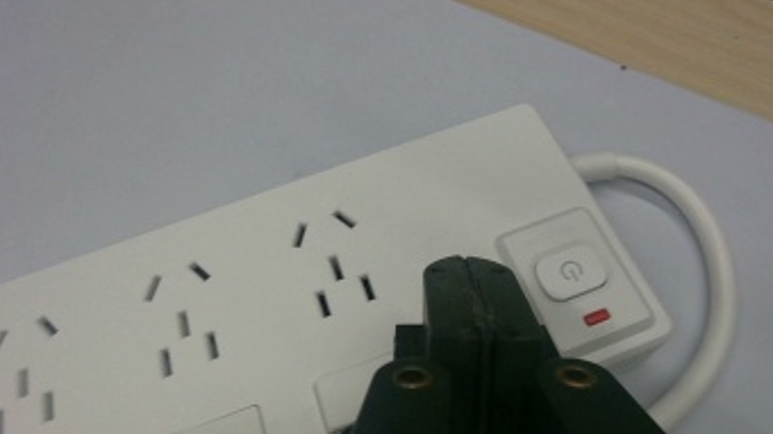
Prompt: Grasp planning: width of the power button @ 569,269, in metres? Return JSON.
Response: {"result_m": 0.017}

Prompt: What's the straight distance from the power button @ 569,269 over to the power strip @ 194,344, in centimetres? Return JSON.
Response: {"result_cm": 10.2}

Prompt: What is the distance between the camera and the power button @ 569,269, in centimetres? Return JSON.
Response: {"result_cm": 13.2}

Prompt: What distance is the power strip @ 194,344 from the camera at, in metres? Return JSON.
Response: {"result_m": 0.132}

